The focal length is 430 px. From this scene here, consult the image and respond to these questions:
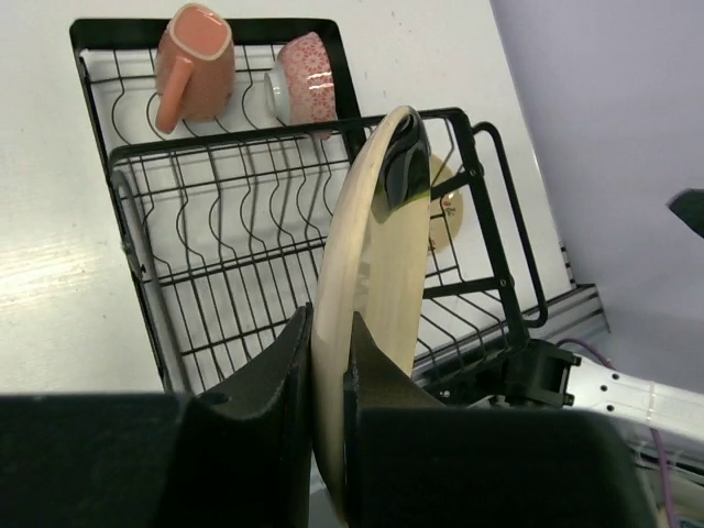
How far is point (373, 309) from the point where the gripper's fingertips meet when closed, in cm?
3.2

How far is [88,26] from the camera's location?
40.9cm

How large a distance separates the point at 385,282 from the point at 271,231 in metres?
0.349

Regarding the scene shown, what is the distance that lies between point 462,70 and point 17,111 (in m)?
0.605

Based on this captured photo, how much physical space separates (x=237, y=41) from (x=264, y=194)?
0.180m

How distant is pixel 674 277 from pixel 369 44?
0.579m

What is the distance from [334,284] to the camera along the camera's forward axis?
105 mm

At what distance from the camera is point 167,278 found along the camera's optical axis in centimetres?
46.3

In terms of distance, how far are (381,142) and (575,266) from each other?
2.545ft

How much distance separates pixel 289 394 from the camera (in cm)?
8.0

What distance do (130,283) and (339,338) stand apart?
427 mm

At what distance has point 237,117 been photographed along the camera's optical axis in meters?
0.507

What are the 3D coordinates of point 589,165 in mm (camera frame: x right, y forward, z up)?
(400, 716, 170)

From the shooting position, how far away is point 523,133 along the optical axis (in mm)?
737

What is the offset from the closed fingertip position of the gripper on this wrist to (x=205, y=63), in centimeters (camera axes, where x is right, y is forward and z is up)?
(-12.7, 24.2, 20.4)

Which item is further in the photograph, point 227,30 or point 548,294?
point 548,294

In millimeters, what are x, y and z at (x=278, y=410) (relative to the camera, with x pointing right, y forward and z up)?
(-11, 68, -23)

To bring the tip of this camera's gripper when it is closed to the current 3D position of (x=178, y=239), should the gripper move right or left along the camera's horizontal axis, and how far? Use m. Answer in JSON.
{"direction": "left", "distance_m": 0.183}

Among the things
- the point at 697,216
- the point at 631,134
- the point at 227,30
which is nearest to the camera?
the point at 697,216

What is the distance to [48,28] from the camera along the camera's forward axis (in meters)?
0.453

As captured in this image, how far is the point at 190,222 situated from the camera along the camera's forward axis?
1.569ft

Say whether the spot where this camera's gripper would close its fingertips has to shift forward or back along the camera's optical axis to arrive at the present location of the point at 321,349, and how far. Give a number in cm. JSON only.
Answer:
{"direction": "back", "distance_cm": 4.7}

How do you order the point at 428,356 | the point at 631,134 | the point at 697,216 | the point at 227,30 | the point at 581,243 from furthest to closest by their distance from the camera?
the point at 581,243 > the point at 631,134 > the point at 428,356 > the point at 227,30 > the point at 697,216

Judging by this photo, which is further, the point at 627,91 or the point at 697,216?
the point at 627,91

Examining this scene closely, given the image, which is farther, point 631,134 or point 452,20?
point 452,20

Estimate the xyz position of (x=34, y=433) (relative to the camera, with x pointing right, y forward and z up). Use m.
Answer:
(-0.024, 0.032, -0.013)

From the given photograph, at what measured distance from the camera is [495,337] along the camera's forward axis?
0.639 m
